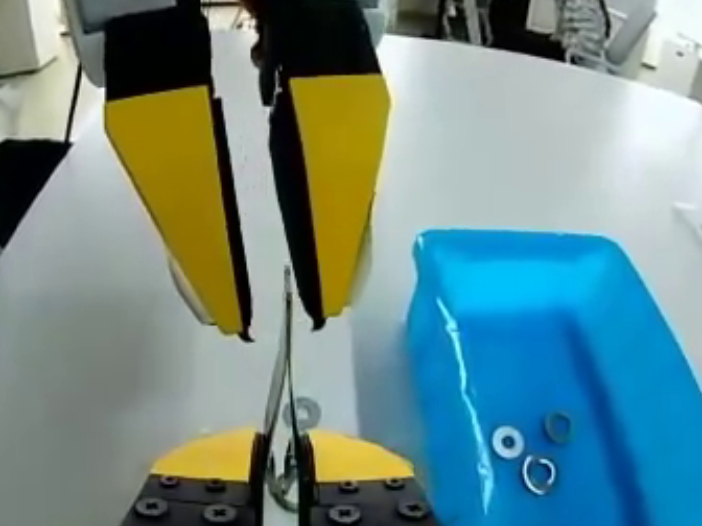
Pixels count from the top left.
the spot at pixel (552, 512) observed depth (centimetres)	15
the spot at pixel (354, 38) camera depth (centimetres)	8
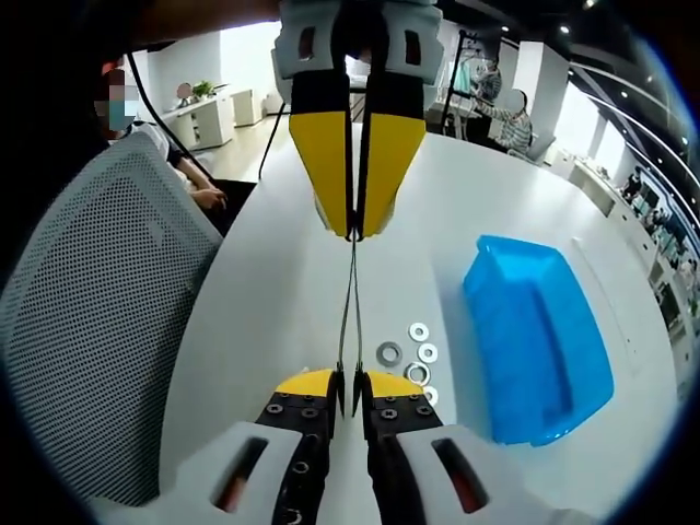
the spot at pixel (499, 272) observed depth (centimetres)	14
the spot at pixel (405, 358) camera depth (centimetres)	15
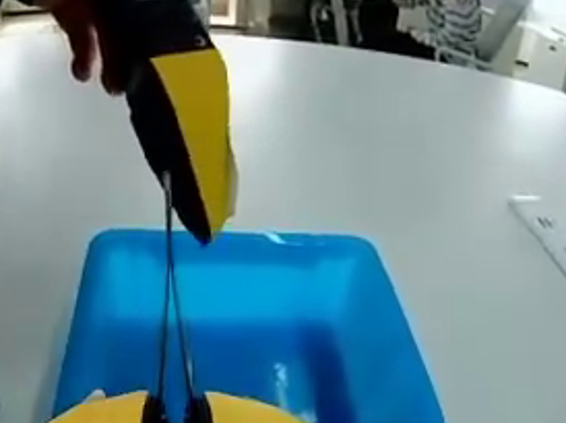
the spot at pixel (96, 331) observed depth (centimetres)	15
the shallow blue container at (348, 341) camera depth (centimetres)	19
